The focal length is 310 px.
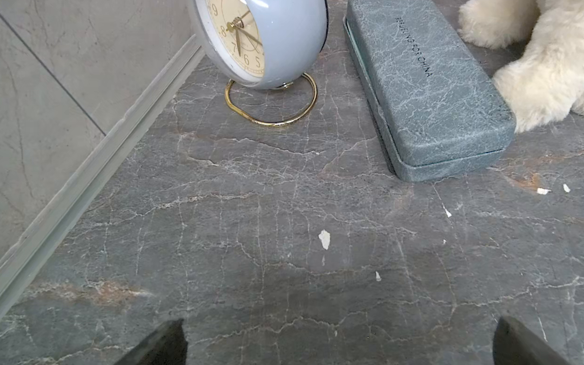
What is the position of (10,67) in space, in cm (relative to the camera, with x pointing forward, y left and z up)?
(25.0, 19.6, 7.7)

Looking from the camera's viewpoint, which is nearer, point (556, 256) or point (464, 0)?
point (556, 256)

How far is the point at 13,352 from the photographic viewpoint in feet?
0.592

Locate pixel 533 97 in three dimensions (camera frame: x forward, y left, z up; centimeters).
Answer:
(17.1, -14.9, 4.9)

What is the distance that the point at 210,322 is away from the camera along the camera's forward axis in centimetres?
16.6

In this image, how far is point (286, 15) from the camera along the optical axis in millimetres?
180

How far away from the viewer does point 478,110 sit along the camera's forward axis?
0.162 m

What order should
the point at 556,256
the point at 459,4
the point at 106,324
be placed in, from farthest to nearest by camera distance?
the point at 459,4
the point at 106,324
the point at 556,256

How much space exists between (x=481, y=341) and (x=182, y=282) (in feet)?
0.496

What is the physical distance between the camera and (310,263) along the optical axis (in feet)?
0.563

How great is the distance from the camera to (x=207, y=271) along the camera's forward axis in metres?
0.181

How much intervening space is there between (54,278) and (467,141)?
23.8cm

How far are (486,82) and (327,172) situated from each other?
0.360 feet

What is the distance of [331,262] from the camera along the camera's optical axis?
0.555ft

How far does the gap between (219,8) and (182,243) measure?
0.451ft

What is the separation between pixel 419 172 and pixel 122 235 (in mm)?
179

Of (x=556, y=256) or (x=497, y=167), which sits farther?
(x=497, y=167)

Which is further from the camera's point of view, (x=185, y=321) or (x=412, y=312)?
(x=185, y=321)

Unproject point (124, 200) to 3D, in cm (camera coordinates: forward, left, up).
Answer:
(22.0, 10.4, -1.0)

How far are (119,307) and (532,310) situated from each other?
20.6 cm

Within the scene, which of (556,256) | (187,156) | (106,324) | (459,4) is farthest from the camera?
(459,4)

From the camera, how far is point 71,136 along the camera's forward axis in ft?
0.962

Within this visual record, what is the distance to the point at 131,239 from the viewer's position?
0.662 ft
